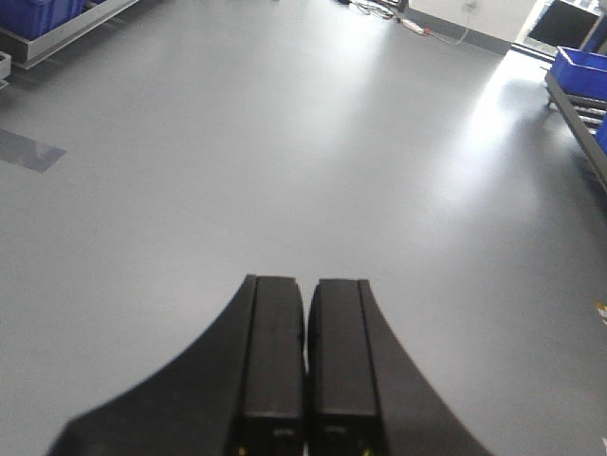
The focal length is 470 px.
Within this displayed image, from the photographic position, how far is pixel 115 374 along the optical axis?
1.087 meters

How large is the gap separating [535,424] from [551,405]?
12.2 cm

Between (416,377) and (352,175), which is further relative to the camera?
(352,175)

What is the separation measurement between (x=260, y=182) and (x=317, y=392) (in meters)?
1.693

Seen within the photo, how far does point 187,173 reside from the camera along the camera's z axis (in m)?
1.672

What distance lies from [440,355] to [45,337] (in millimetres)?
1078

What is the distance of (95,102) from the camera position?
6.081ft

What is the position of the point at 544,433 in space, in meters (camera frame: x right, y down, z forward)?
(0.717, 0.628, 1.338)

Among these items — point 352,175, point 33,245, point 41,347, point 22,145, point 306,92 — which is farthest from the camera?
point 306,92

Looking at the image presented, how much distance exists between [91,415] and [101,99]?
200.8 cm

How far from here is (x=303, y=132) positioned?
2112mm

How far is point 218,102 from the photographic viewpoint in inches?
84.70

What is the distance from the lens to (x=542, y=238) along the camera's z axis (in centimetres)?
201.9

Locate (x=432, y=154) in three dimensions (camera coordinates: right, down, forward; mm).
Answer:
(691, -278, 2298)

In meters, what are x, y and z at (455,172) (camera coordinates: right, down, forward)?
(0.779, -0.185, 2.233)

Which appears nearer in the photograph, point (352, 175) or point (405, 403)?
point (405, 403)

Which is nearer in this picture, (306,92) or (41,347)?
(41,347)

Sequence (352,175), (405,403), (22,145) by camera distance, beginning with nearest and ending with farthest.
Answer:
1. (405,403)
2. (22,145)
3. (352,175)

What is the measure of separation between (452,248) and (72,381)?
1.356 m

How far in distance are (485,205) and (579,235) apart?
53.9cm

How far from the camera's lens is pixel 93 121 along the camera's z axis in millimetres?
1754

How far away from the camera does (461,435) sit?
7.4 centimetres

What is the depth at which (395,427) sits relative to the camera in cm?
7.4
